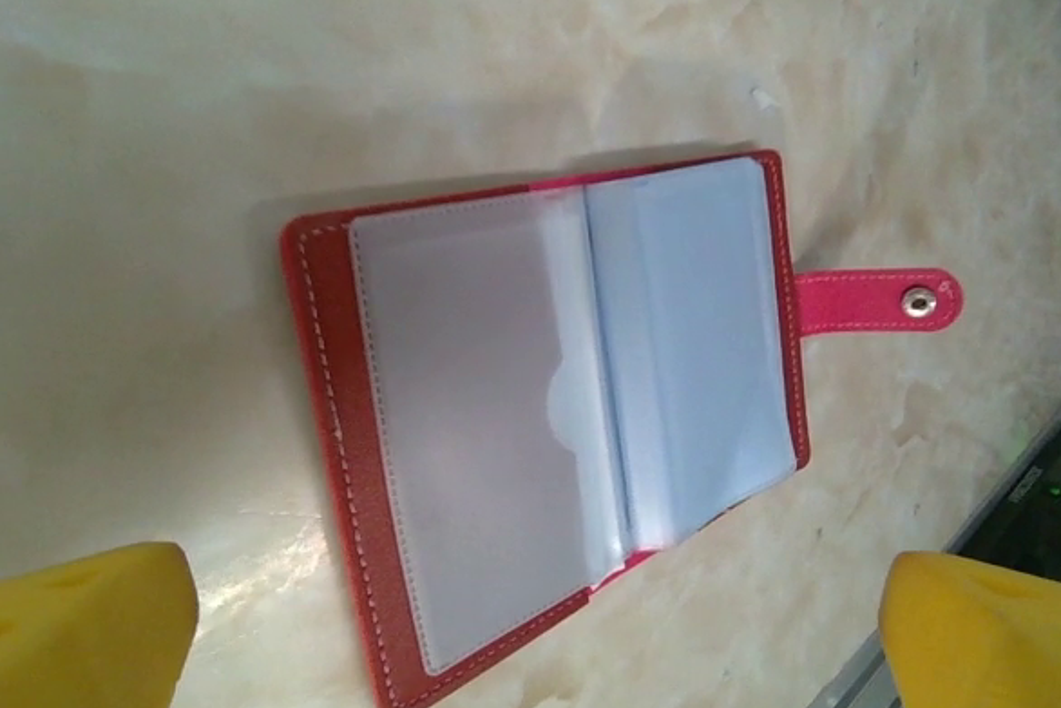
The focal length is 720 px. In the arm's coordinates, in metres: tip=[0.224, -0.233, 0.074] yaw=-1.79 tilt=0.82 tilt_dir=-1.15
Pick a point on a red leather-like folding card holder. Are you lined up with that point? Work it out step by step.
Red leather-like folding card holder: at (562, 410)
Spot straight below the gripper: (350, 503)
Error right in the picture ≈ 0.051 m
Error up in the picture ≈ 0.014 m
Picture right, in the arm's axes = (cos(yaw), sin(yaw)) = (cos(-1.79), sin(-1.79)) = (-0.217, -0.976)
Picture up, in the arm's axes = (-sin(yaw), cos(yaw)) = (0.976, -0.217)
Move = error right * picture right + error up * picture up = 0.051 * (-0.217, -0.976) + 0.014 * (0.976, -0.217) = (0.003, -0.053) m
New position = tip + move = (0.224, -0.233) + (0.003, -0.053) = (0.227, -0.286) m
Distance to move = sqrt(0.003^2 + (-0.053)^2) = 0.053 m
Lined up (within 0.02 m)? 0.053 >= 0.02, so no
